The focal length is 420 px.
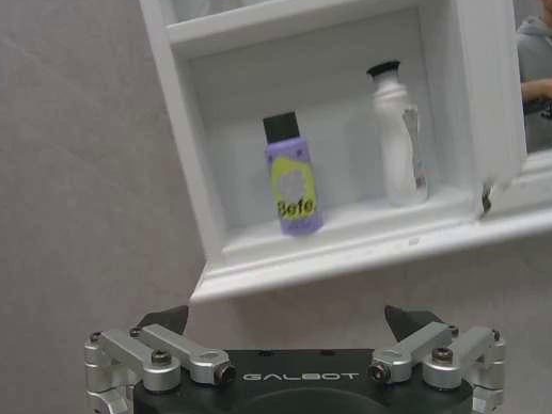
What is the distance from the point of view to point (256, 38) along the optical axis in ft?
1.493

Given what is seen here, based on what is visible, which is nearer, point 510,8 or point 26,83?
point 510,8

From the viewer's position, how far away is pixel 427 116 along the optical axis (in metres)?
0.497

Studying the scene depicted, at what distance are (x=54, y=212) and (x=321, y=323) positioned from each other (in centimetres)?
36.9

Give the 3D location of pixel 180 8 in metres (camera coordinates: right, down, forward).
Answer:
(-0.105, -0.220, 0.463)

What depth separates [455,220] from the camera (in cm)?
41.6

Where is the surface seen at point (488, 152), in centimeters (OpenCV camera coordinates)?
(19.7, -5.1, 39.4)

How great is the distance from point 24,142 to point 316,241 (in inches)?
14.78

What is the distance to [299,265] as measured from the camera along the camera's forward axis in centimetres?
41.2

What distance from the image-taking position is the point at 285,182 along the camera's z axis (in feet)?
1.355

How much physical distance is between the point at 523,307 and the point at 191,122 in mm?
475

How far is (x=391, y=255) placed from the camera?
40.4cm

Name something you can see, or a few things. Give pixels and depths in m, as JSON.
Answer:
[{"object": "purple bottle", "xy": [293, 185], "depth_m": 0.412}, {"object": "white bottle", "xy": [396, 138], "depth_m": 0.426}]

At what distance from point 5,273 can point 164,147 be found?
0.892 feet

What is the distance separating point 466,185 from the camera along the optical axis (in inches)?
17.09

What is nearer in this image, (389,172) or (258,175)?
(389,172)

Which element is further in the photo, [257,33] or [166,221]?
[166,221]

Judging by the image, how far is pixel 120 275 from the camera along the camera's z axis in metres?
0.534
